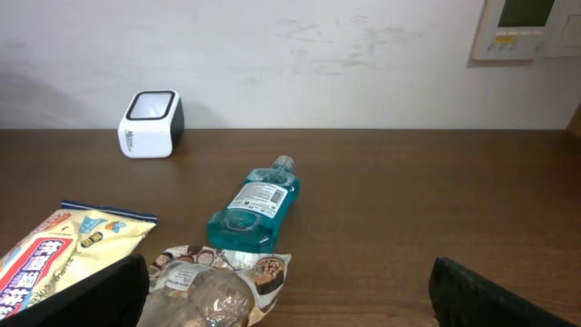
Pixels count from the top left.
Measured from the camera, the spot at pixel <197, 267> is 272 mm away.
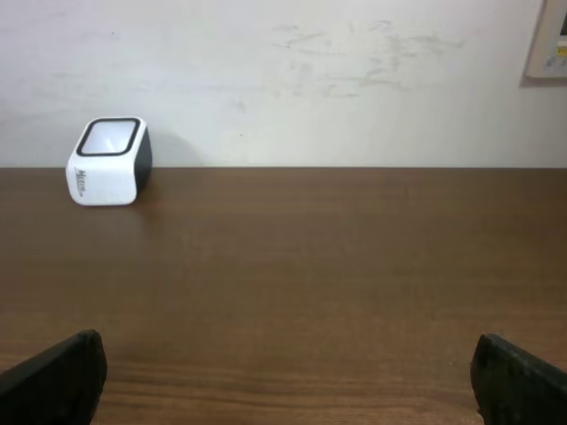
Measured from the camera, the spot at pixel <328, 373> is 289 mm away.
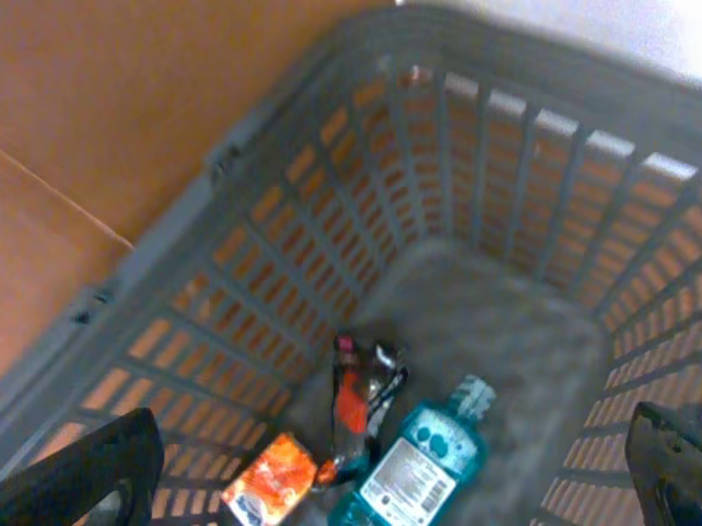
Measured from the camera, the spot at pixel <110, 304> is 266 mm away.
